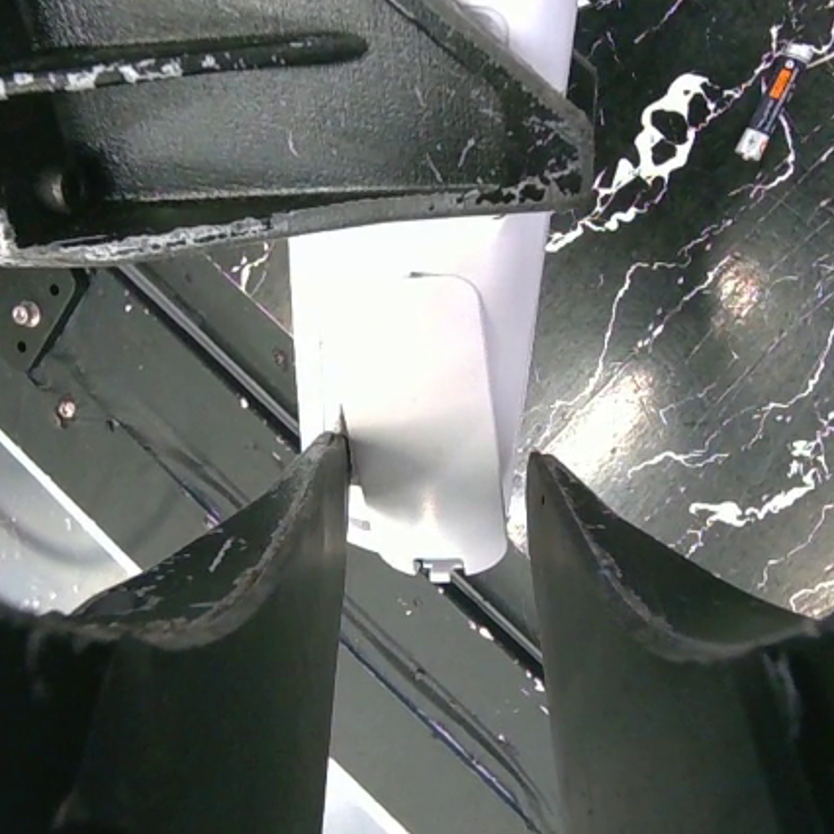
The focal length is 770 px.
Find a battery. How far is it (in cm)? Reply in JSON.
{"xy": [793, 59], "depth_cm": 28.2}
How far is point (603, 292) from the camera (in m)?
0.325
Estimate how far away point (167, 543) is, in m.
0.410
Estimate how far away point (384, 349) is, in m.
0.131
